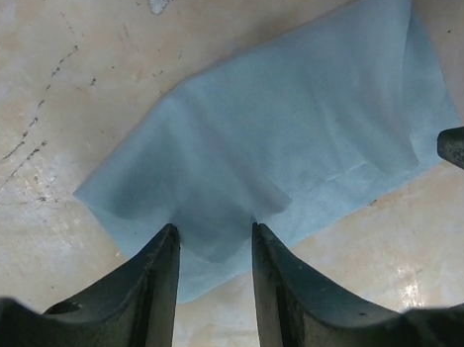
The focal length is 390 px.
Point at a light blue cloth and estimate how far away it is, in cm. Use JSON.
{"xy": [286, 136], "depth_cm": 14.3}
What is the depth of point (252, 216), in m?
0.152
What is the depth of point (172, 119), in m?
0.136
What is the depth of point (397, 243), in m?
0.161
